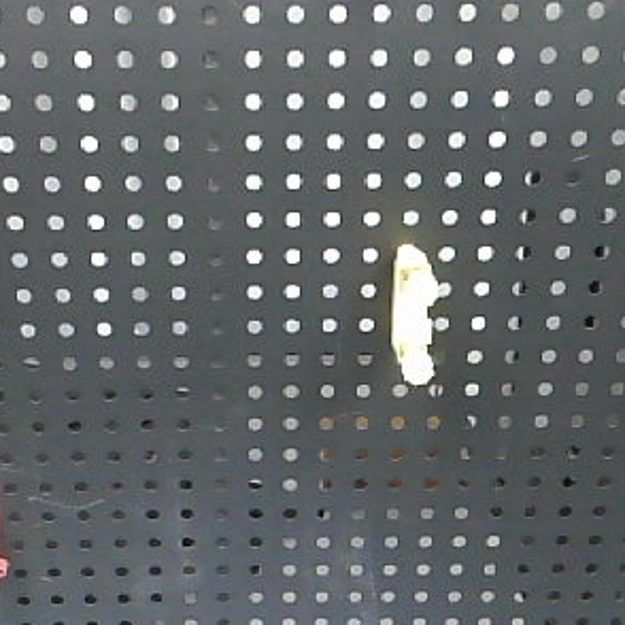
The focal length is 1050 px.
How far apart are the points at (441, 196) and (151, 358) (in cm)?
13.8
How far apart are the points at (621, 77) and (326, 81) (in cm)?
11.3
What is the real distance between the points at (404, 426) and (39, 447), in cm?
16.2
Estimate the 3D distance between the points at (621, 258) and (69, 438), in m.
0.248
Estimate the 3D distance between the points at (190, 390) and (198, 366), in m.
0.012
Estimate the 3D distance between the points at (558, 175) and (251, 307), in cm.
13.4
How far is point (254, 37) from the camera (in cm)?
38.8
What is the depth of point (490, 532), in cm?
48.3
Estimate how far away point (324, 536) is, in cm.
48.6
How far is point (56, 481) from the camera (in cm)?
47.2
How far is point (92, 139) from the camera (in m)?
0.403
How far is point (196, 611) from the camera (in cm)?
50.5
